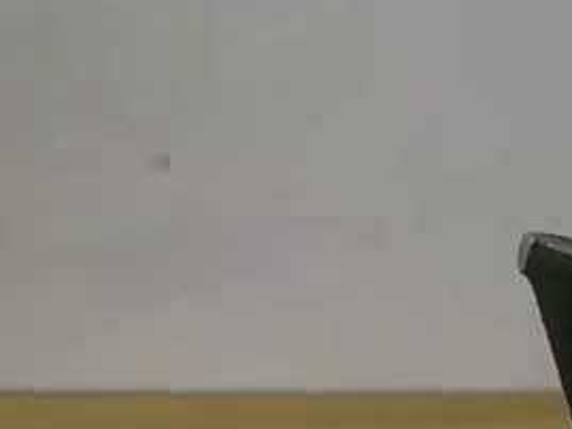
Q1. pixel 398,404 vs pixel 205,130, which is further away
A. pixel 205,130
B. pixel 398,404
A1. B.

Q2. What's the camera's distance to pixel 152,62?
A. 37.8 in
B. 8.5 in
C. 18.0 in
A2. B.

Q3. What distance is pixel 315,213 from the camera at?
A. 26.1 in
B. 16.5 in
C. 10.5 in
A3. C.

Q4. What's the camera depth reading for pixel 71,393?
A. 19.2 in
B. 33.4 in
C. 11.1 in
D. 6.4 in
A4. C.

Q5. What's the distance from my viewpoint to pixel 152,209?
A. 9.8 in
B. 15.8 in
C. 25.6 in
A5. A.

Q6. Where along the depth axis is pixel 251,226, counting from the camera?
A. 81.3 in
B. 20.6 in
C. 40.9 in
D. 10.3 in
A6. D.

